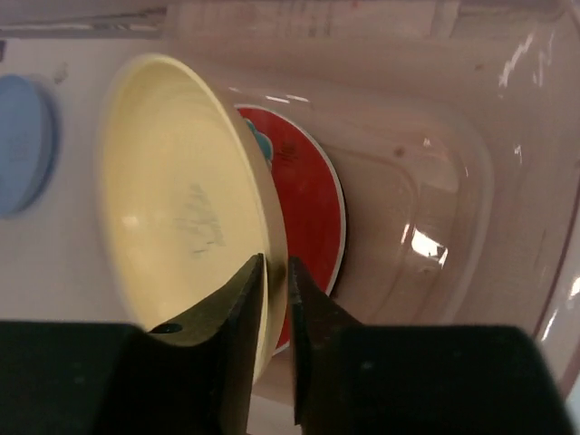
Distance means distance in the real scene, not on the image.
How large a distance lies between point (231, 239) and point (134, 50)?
1.145 feet

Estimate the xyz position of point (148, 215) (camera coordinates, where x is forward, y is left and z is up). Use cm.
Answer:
(24.0, 9.6, 0.5)

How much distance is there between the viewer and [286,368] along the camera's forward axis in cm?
30.4

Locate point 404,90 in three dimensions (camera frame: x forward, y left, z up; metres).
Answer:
(0.281, -0.091, 0.106)

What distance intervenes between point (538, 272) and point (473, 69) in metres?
0.152

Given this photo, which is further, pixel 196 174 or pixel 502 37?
pixel 502 37

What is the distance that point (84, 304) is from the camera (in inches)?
16.38

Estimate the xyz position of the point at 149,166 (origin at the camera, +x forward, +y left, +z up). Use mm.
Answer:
(226, 90, 36)

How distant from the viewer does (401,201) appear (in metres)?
0.275

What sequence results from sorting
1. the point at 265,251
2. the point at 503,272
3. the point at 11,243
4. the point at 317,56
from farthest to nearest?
the point at 11,243 → the point at 317,56 → the point at 503,272 → the point at 265,251

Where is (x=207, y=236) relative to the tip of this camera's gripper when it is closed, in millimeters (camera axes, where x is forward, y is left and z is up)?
(56, 42, 8)

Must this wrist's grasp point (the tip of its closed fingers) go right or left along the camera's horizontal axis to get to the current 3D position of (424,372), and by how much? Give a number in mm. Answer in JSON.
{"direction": "right", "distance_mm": 19}

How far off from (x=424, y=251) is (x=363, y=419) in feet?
0.830

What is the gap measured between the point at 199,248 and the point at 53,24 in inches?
19.31

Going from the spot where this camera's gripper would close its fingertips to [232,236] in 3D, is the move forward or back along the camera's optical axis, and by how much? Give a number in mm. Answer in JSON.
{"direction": "forward", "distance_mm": 39}

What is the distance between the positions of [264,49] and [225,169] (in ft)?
0.700

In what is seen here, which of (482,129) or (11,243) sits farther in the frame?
(11,243)

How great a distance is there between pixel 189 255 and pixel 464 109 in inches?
8.74

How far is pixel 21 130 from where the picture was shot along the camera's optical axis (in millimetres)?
492

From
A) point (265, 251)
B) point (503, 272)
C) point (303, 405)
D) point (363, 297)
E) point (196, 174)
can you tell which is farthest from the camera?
point (363, 297)

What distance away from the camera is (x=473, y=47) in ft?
0.862

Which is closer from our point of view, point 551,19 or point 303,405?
point 303,405

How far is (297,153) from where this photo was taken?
0.270 meters

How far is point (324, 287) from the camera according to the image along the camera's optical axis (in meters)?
0.251

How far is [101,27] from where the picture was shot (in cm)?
44.6

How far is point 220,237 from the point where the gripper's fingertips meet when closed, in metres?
0.058

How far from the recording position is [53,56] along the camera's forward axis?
0.486 metres
